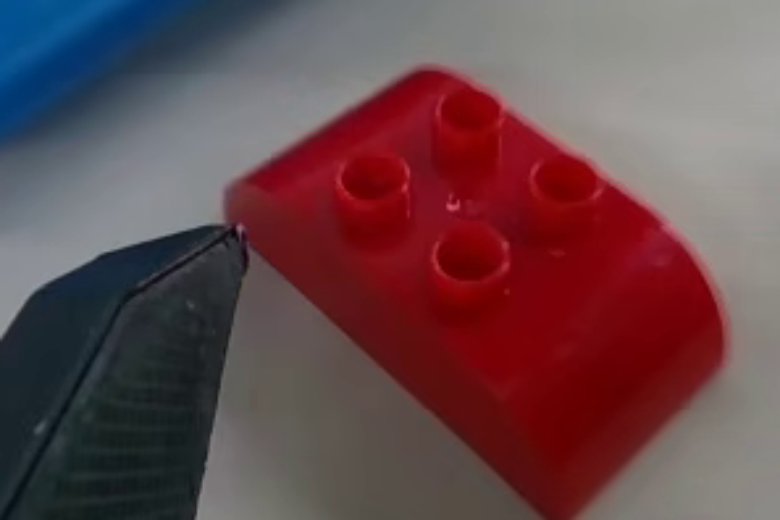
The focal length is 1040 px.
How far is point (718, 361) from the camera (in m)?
0.13
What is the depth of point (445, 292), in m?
0.11
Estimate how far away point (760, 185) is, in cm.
15.1
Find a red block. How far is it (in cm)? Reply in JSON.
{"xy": [531, 303], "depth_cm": 11.7}
